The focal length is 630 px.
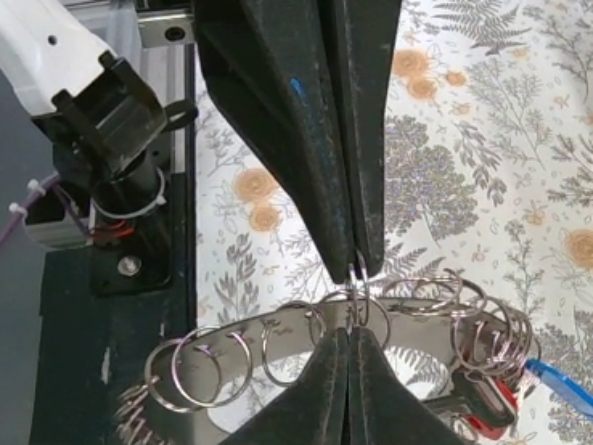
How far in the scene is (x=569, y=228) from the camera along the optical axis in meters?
0.533

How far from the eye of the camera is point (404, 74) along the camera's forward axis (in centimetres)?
66.8

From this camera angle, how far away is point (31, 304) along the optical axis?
553mm

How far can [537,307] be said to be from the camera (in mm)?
493

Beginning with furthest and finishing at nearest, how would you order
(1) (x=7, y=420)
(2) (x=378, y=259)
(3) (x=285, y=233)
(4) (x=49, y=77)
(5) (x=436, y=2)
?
(5) (x=436, y=2)
(3) (x=285, y=233)
(1) (x=7, y=420)
(4) (x=49, y=77)
(2) (x=378, y=259)

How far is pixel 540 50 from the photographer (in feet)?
2.194

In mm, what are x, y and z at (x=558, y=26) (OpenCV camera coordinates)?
(291, -218, 688)

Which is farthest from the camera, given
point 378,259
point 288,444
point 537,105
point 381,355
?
point 537,105

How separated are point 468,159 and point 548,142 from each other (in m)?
0.082

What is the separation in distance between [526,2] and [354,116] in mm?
661

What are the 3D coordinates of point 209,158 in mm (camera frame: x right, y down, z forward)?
(-83, -61, 627)

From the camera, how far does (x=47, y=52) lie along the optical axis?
17.88 inches

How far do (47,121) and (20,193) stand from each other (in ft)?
0.577

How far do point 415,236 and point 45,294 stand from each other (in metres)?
0.321

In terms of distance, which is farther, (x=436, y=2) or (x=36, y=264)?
(x=436, y=2)

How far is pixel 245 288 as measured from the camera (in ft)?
1.759

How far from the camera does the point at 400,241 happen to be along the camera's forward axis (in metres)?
0.546

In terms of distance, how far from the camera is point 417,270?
1.727 ft

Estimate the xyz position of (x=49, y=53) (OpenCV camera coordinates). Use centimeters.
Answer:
(-16.8, -11.5, 45.5)

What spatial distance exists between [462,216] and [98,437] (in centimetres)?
34.7

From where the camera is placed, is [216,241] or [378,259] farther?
[216,241]

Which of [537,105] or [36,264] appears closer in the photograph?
[36,264]

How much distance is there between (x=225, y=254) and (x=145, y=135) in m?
0.122
